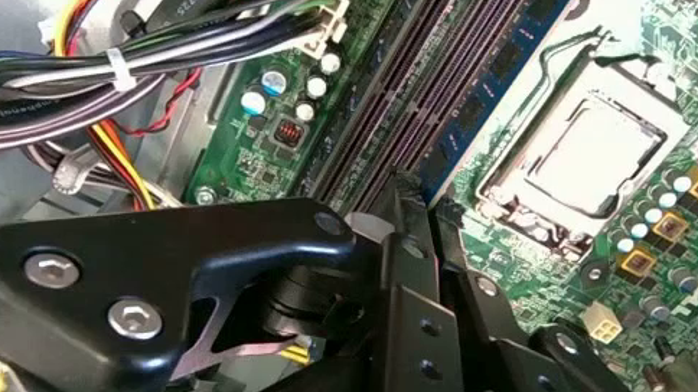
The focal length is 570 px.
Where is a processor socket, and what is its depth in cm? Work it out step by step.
Location: (606, 128)
Edges: (525, 234), (642, 80)
Span in the image = sqrt((642 - 525)^2 + (234 - 80)^2) = 193 px
Real span ≈ 6.5 cm
Distance = focal length * real span / span in the image = 570 * 6.5 / 193 = 19.2 cm
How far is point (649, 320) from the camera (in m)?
0.243
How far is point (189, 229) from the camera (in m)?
0.092
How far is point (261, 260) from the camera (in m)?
0.097
